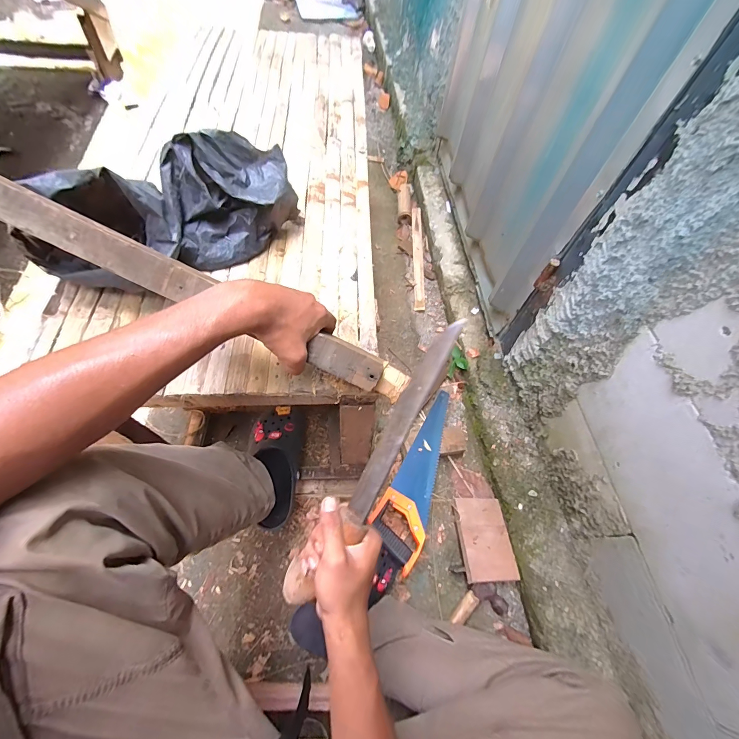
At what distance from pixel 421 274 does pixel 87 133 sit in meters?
1.473

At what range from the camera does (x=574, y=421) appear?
0.683m

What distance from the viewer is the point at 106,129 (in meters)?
1.460

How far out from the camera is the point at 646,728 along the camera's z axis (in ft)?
1.809

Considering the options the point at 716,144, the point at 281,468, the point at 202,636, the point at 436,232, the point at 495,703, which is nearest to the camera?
the point at 202,636

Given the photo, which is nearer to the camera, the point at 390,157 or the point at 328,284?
the point at 328,284

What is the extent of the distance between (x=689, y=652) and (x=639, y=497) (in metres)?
0.202

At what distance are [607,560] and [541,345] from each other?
41.4 cm

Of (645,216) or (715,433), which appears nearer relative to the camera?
(715,433)

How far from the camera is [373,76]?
180.8 centimetres

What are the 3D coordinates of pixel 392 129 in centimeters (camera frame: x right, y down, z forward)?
(10.7, -111.7, 160.7)

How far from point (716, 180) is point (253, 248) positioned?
0.606m

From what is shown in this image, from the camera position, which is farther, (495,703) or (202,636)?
(495,703)

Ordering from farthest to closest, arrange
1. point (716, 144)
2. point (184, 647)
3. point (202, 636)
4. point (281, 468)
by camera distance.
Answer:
1. point (281, 468)
2. point (716, 144)
3. point (202, 636)
4. point (184, 647)

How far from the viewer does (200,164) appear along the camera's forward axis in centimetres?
48.0

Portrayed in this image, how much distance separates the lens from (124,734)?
274 mm

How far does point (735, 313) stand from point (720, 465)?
0.611 feet

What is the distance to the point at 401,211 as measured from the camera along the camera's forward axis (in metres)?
1.279

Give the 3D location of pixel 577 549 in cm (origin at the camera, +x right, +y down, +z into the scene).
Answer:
(41.7, 36.1, 69.3)

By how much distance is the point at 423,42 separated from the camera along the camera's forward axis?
56.01 inches

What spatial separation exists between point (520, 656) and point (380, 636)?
0.214 meters

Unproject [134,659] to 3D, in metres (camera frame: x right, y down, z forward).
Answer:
(-0.186, 0.230, 0.274)

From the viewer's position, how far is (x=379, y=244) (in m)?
1.183
